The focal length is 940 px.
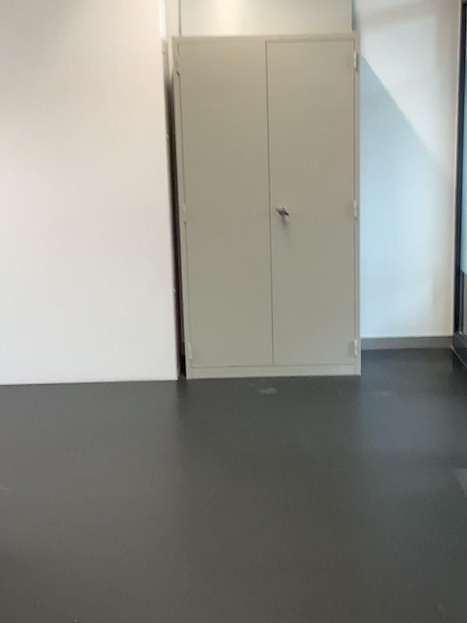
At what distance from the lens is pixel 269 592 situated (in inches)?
121

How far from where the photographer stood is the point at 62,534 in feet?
11.5

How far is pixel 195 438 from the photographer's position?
14.6 ft

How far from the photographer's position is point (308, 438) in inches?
173

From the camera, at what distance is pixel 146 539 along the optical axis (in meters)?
3.44

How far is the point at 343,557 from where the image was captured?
3.27 meters

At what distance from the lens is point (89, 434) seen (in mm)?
4525

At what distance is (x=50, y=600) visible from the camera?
305 centimetres

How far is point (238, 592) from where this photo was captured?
307 centimetres
